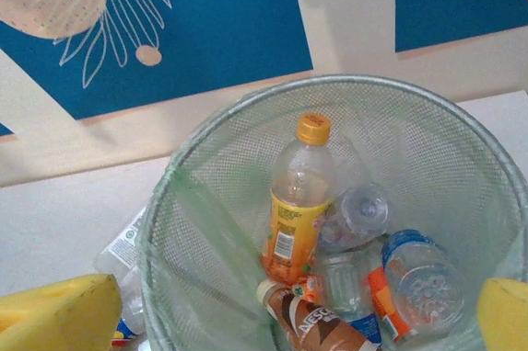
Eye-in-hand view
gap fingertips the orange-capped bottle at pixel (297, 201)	0.25m
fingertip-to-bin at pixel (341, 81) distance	0.25m
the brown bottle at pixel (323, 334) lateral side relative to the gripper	Right
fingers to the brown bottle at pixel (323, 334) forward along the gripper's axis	0.16m
